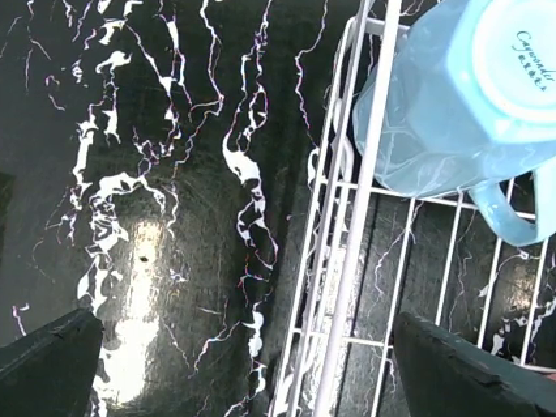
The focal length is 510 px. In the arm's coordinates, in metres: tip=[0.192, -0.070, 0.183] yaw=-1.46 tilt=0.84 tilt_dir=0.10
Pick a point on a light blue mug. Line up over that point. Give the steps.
Light blue mug: pixel (507, 71)
Where the gripper would land: (245, 281)
Gap right in the picture ≈ 0.085 m
Gap up in the picture ≈ 0.083 m
Picture right, in the arm's axes = (cos(yaw), sin(yaw)) = (cos(-1.46), sin(-1.46)) = (0.111, -0.994)
Picture up, in the arm's axes = (-sin(yaw), cos(yaw)) = (0.994, 0.111)
Move = gap right × picture right + gap up × picture up = 0.085 × (0.111, -0.994) + 0.083 × (0.994, 0.111) = (0.092, -0.075) m
Goal = tip + move = (0.192, -0.070) + (0.092, -0.075) = (0.284, -0.145) m
Distance to move = √(0.092² + (-0.075)²) = 0.119 m
Lined up to begin with (within 0.02 m)? 0.119 ≥ 0.02, so no
